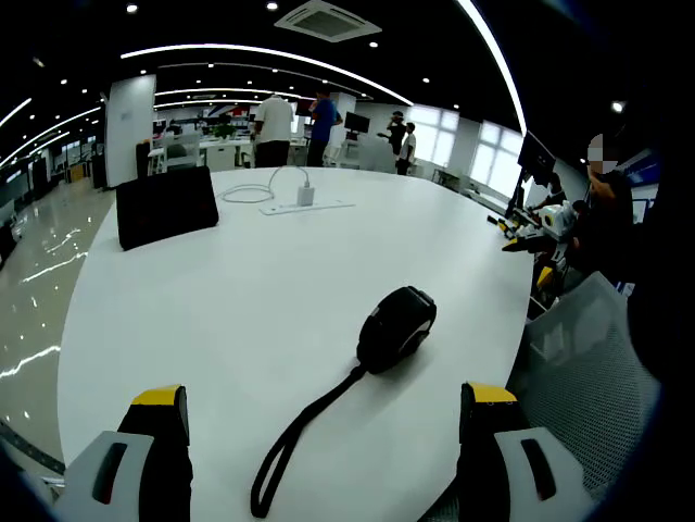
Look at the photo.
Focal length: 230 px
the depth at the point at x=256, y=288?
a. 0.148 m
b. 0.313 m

b

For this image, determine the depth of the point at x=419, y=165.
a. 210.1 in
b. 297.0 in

a

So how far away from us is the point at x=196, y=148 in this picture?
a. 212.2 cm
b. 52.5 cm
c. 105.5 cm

a

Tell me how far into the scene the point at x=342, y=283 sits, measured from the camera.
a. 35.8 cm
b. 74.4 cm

a

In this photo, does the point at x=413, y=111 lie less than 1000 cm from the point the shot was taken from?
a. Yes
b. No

a

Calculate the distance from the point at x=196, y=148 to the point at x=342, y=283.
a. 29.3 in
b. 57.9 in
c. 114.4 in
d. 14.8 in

c

